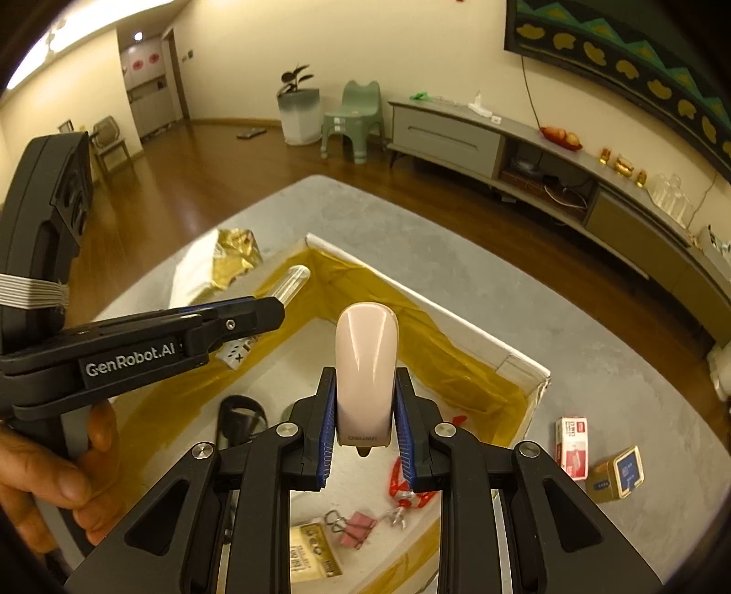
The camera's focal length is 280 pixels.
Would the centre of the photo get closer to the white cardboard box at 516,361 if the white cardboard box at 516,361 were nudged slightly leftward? yes
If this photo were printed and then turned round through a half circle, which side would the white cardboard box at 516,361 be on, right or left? left
